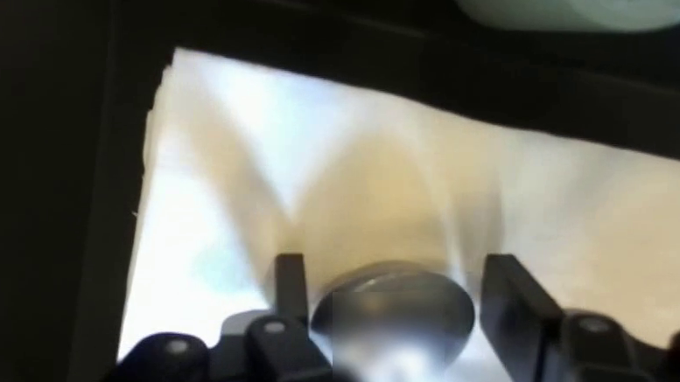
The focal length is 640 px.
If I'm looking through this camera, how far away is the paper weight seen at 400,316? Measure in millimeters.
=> 155 millimetres
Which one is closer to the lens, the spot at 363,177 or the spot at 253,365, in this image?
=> The spot at 253,365
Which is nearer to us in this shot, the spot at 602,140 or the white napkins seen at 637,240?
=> The white napkins seen at 637,240
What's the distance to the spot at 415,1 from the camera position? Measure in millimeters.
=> 242 millimetres
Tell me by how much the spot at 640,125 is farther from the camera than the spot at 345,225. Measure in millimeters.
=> 57 millimetres
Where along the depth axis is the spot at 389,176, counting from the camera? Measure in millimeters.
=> 164 millimetres
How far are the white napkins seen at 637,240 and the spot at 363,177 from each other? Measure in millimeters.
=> 75 millimetres
